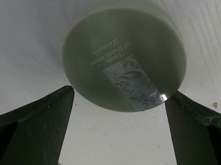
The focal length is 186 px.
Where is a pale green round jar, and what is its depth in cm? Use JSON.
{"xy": [124, 51], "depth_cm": 10.2}
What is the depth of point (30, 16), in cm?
13.1
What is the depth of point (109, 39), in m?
0.100
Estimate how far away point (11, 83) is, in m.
0.172
